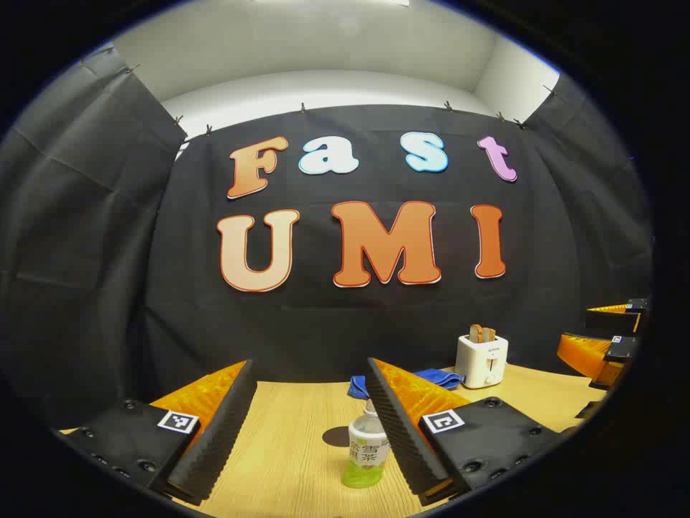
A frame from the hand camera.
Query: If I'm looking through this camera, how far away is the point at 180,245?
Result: 0.715 m
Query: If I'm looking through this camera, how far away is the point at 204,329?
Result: 0.642 m
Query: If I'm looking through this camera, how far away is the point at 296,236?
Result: 0.724 m
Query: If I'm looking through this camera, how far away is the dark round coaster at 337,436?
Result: 0.328 m
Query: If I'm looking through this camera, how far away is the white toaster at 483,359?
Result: 0.478 m
